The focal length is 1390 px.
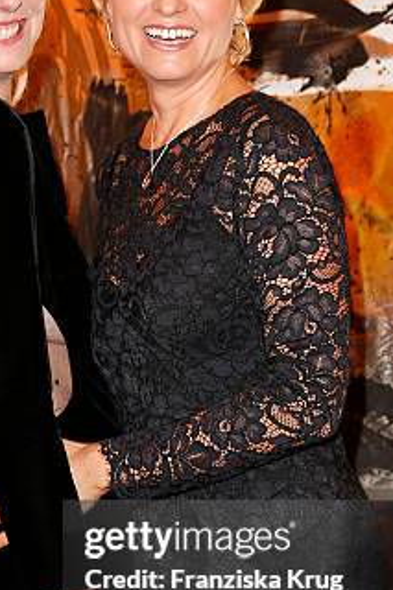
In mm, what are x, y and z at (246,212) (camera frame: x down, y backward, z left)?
(-99, -1688, -60)

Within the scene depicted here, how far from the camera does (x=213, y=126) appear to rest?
5.88ft

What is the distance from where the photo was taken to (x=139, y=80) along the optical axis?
2990 millimetres

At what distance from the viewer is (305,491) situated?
175cm

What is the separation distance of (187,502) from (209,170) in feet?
1.39

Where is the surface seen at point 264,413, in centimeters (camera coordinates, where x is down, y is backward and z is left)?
(14, -165, -8)

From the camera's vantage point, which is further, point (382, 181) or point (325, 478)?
point (382, 181)

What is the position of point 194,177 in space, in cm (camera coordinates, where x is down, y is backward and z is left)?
(-15, -176, 0)

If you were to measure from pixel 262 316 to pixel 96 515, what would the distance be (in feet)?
1.05

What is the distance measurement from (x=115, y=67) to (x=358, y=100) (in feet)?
1.79

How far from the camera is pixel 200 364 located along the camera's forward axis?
1.75m

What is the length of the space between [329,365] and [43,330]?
34 centimetres

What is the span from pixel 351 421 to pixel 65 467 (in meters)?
1.32

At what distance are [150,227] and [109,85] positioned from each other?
1.27 meters

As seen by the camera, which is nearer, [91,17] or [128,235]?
[128,235]

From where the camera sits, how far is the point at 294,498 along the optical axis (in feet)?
5.75

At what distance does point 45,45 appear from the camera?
3.03 meters

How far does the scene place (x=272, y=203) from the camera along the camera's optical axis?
167 centimetres

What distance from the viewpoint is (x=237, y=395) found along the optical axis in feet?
5.51

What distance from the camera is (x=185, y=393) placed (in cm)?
176
